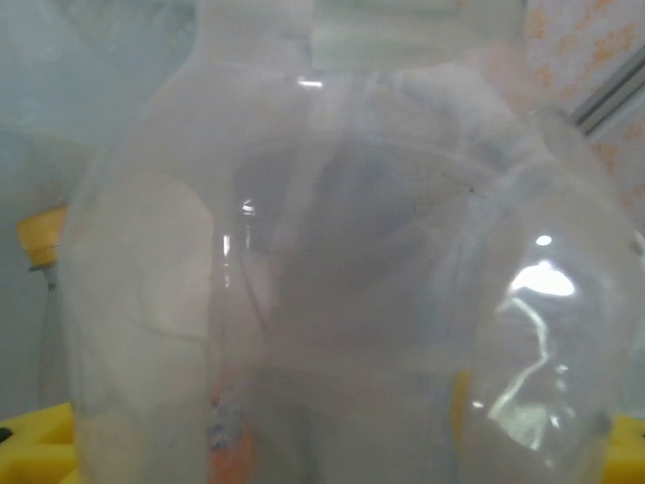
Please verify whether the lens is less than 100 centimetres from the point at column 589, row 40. Yep
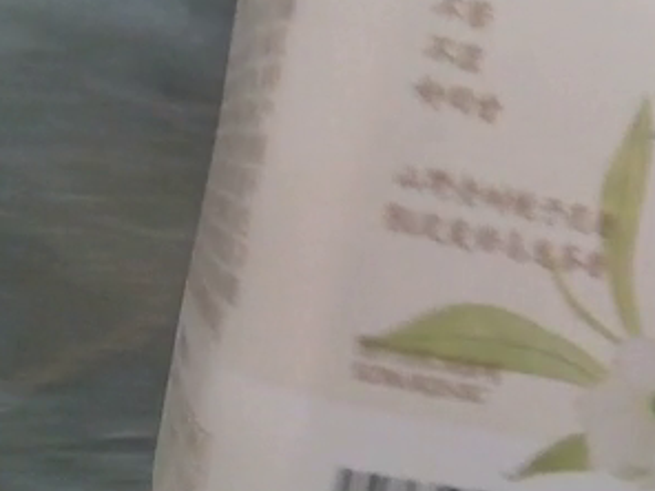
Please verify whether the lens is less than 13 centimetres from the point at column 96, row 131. Yep
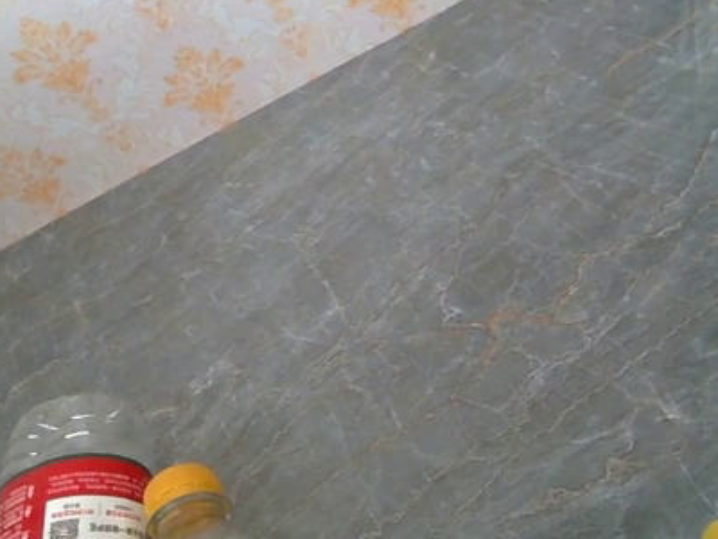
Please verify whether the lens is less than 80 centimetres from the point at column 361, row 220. Yep
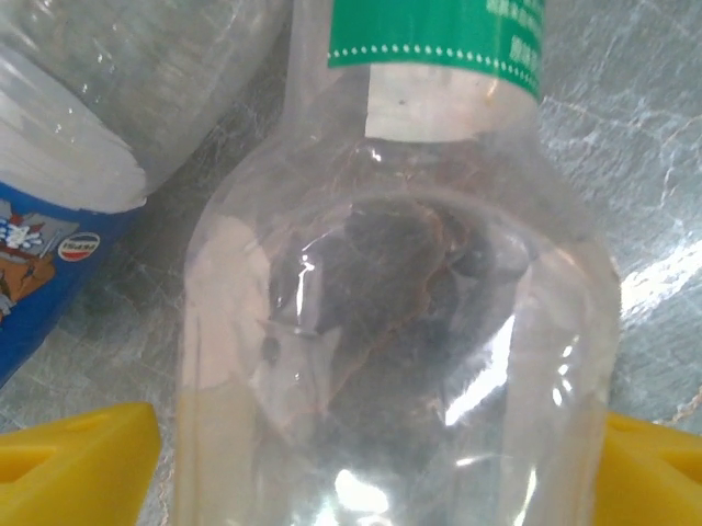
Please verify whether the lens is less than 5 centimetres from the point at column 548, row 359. Nope
